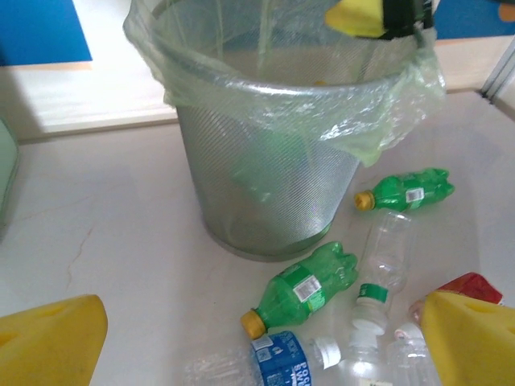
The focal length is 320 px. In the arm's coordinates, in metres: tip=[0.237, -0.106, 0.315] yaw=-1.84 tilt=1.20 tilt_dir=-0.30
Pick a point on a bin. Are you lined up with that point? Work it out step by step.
Bin: pixel (265, 162)
Spot straight below the gripper: below the picture
Gap right in the picture ≈ 0.011 m
Gap up in the picture ≈ 0.178 m
Picture right, in the arm's axes = (cos(yaw), sin(yaw)) = (cos(-1.84), sin(-1.84)) = (-0.266, -0.964)
Picture up, in the arm's axes = (-sin(yaw), cos(yaw)) = (0.964, -0.266)
Move = gap right × picture right + gap up × picture up = 0.011 × (-0.266, -0.964) + 0.178 × (0.964, -0.266) = (0.169, -0.058) m
Goal = tip + move = (0.237, -0.106) + (0.169, -0.058) = (0.406, -0.164) m
Length of the move = √(0.169² + (-0.058)²) = 0.179 m
Lined up (within 0.02 m)? 0.179 ≥ 0.02, so no
